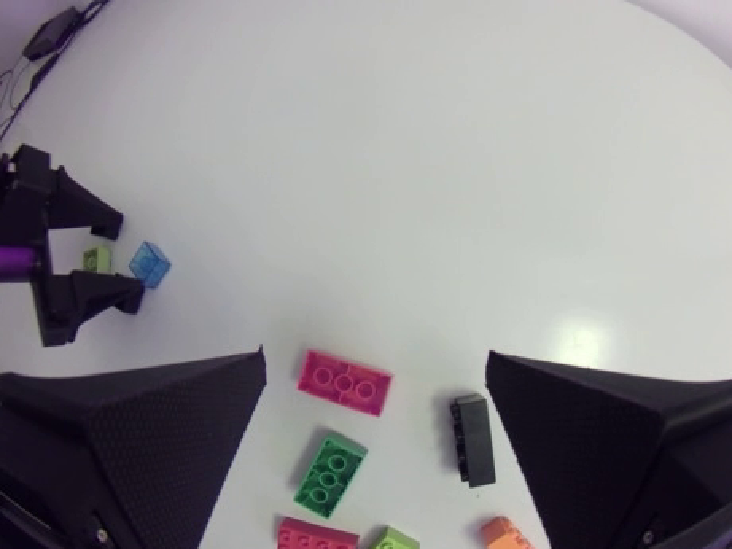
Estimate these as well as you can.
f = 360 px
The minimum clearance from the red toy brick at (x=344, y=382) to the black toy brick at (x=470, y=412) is 4.5 cm.
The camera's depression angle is 75 degrees.
